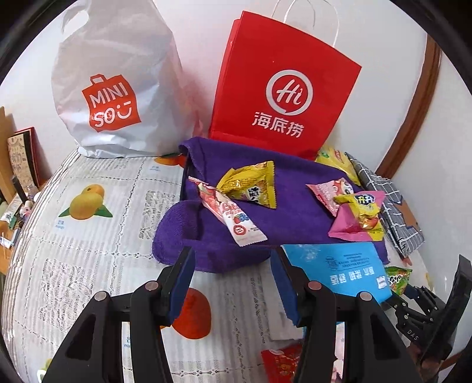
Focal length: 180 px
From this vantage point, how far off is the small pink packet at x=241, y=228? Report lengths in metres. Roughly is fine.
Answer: 0.19m.
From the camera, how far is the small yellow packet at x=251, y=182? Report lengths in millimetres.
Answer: 227mm.
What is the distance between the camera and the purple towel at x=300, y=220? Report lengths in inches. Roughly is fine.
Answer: 10in.
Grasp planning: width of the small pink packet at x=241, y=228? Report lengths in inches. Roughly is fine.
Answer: 1in.
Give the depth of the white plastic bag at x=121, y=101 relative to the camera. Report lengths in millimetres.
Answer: 191mm.
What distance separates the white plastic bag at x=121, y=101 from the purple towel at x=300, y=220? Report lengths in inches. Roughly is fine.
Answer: 13in.
